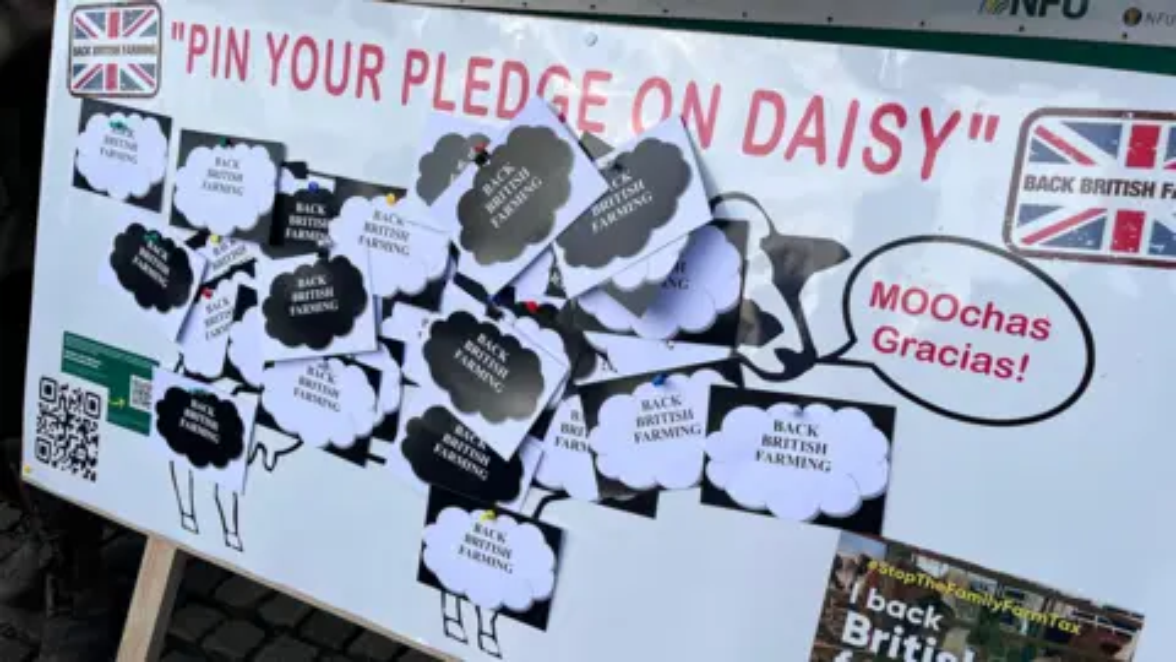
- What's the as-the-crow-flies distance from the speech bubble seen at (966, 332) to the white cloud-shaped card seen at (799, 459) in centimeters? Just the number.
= 15.1
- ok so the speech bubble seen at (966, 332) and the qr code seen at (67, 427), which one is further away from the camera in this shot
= qr code
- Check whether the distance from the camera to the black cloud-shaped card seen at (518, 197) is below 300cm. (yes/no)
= Yes
